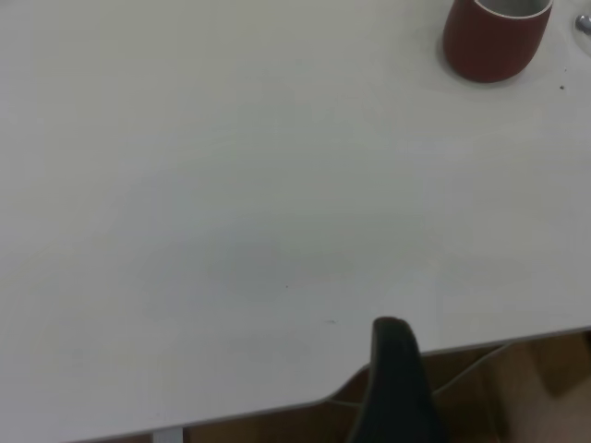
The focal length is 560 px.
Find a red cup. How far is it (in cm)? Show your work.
Pixel: (491, 36)
Opposite edges: (443, 41), (540, 41)
Apparent span = 540 - 443 = 97 px
Real span ≈ 8.8 cm
Depth = focal length * real span / apparent span = 560 * 8.8 / 97 = 50.8 cm
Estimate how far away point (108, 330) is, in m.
0.46
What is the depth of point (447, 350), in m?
0.46
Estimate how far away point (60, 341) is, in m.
0.45
